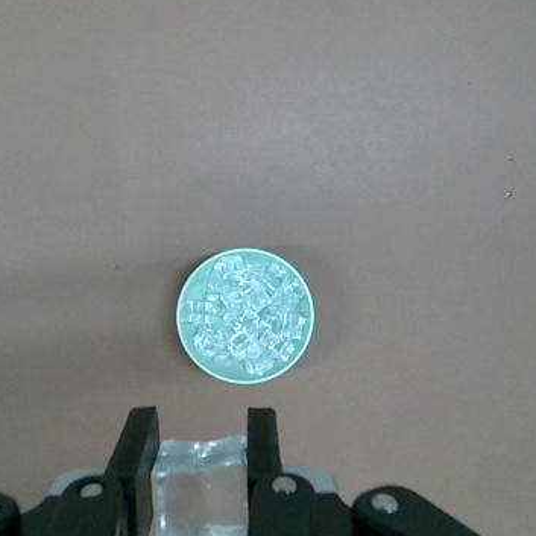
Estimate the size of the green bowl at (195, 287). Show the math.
Physical span ≈ 13.4 cm
Edges: (176, 315), (313, 315)
Span in the image = 313 - 176 = 137 px
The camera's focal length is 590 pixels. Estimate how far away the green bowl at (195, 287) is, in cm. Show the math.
Distance from the camera = focal length * physical span / span in the image = 590 * 13.4 / 137 = 57.7 cm
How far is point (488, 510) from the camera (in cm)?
64.2
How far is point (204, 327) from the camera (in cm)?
58.4
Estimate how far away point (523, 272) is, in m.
0.623
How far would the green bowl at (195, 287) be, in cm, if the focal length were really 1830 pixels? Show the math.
Distance from the camera = focal length * physical span / span in the image = 1830 * 13.4 / 137 = 179.0 cm
